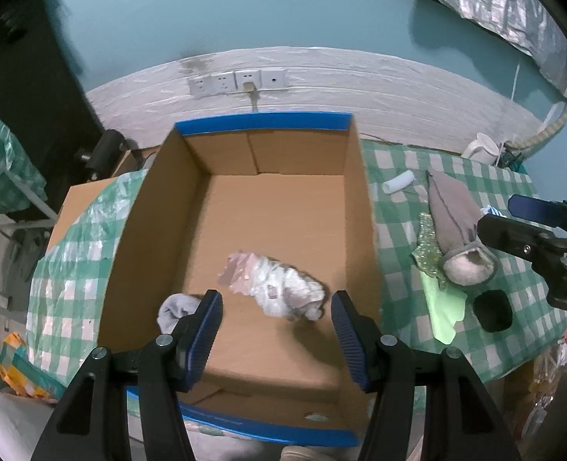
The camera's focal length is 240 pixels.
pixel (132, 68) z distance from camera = 55.4cm.
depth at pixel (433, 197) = 30.6cm.
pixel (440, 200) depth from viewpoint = 29.8cm.
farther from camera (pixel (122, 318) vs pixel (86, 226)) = Pixel (86, 226).
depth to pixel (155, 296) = 23.7cm.
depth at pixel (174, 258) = 28.0cm.
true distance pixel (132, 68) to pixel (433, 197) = 96.2cm.
